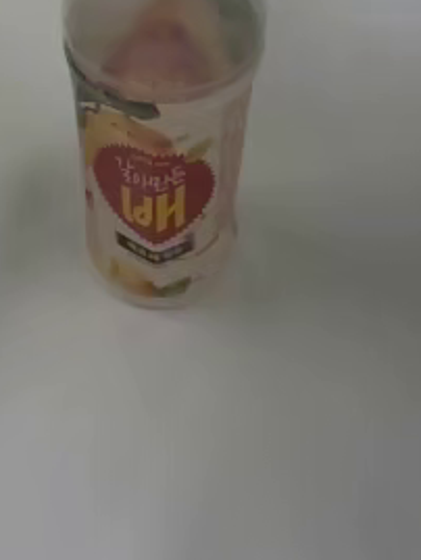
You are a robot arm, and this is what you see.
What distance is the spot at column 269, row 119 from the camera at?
429 millimetres
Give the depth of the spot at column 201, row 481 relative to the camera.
337 millimetres
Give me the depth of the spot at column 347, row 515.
334 millimetres
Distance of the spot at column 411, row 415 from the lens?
355 millimetres
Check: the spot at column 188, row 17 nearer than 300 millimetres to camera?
yep
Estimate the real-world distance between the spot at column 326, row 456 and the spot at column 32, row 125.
217 millimetres
